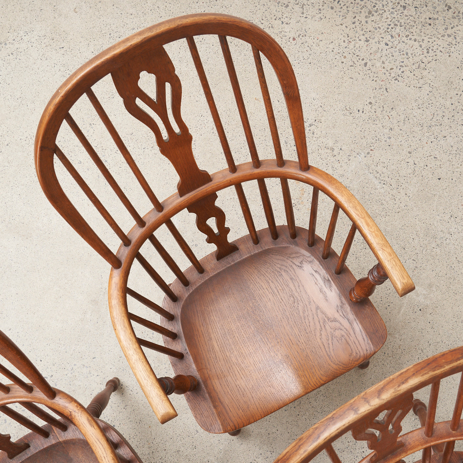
Input: Measure the width of the wooden chair seat at x=266, y=327 from the image.
Output: 0.45 meters
Input: Determine whether the wooden chair at x=249, y=279 is wider than 0.7 meters. (Y/N)
Output: N
Input: I'd like to know the width of the curved hoop back at x=175, y=143.
Output: 0.49 meters
Input: Which object, the curved hoop back at x=175, y=143 or the wooden chair at x=249, y=279, has more distance to the camera?
Output: The wooden chair
